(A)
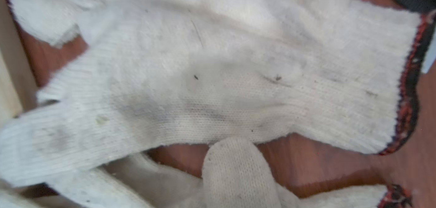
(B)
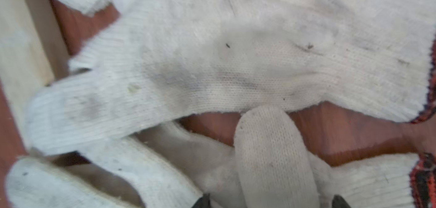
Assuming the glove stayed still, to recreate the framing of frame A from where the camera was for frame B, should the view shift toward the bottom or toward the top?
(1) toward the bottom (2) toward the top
(2) toward the top
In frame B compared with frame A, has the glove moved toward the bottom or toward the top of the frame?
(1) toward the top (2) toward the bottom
(1) toward the top
